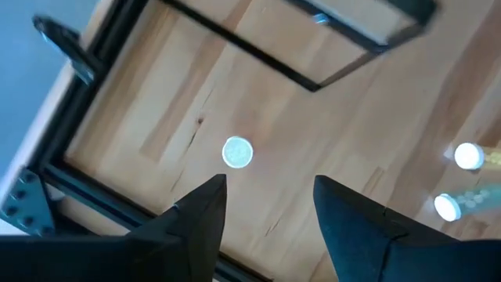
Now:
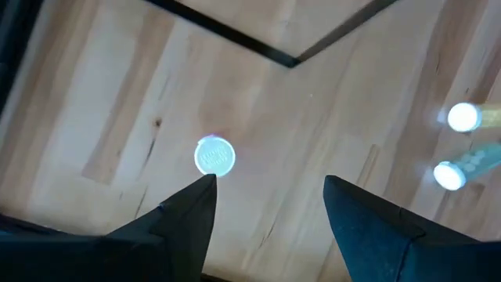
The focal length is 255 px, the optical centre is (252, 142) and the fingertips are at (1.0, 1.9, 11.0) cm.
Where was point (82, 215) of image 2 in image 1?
[134, 182]
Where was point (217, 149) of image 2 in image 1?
[240, 147]
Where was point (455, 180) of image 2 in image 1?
[451, 212]
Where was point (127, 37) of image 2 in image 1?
[189, 52]
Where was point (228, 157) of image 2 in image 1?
[247, 154]
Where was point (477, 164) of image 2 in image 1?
[479, 202]
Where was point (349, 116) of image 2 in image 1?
[359, 138]
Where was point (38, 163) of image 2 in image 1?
[111, 138]
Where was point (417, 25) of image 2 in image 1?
[433, 68]
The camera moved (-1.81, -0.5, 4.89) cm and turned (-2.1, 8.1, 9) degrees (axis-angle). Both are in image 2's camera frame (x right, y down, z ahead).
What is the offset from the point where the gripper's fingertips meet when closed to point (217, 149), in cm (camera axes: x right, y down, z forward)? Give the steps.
Match in image 1: (240, 147)
Lens distortion: small
Corrected for the turn = (240, 147) rotated by (2.1, -8.1, -9) degrees = (204, 142)
Shift in x = 204 − 217 = -13 px
Pixels from centre = 204 − 252 = -48 px
Depth = (focal length × move right − pixels from centre × move ahead) ÷ shift = (255 × (-1.81) − (-48) × 4.89) ÷ (-13) = (-461.55 − (-234.72)) ÷ (-13) = -226.83 ÷ (-13) = 17.4 cm
Right of the camera = (x − centre x) × depth ÷ focal length = (217 − 252) × 17.4 ÷ 255 = -2.4 cm
Down from the camera = (y − centre y) × depth ÷ focal length = (149 − 142) × 17.4 ÷ 255 = 0.5 cm
From the fingertips = (right, down, depth) − fingertips = (-2.4, 0.5, 17.4) − (1.0, 1.9, 11.0) = (-3.4, -1.4, 6.4) cm
If I closed now, would that point be between the fingertips? no
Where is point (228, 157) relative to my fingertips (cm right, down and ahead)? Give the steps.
Match in image 1: (247, 154)
Lens distortion: small
Corrected for the turn = (247, 154) rotated by (2.1, -8.1, -9) degrees = (212, 148)
Shift in x = 212 − 228 = -16 px
Pixels from centre = 212 − 252 = -40 px
Depth = (focal length × move right − pixels from centre × move ahead) ÷ shift = (255 × (-1.81) − (-40) × 4.89) ÷ (-16) = (-461.55 − (-195.6)) ÷ (-16) = -265.95 ÷ (-16) = 16.6 cm
Right of the camera = (x − centre x) × depth ÷ focal length = (228 − 252) × 16.6 ÷ 255 = -1.6 cm
Down from the camera = (y − centre y) × depth ÷ focal length = (157 − 142) × 16.6 ÷ 255 = 1.0 cm
From the fingertips = (right, down, depth) − fingertips = (-1.6, 1.0, 16.6) − (1.0, 1.9, 11.0) = (-2.6, -0.9, 5.6) cm
If I closed now, would that point be between the fingertips? no
